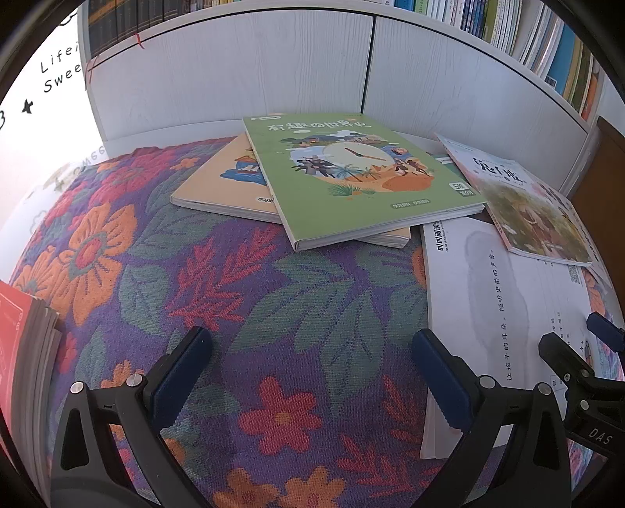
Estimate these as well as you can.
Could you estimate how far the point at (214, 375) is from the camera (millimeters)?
Maybe 96 mm.
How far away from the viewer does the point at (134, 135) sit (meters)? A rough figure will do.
0.30 m, roughly.
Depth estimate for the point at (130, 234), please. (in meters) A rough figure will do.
Roughly 0.14 m.
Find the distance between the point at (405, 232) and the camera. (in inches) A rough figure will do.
6 in from the camera.
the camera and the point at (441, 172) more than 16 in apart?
no
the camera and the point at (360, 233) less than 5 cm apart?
no
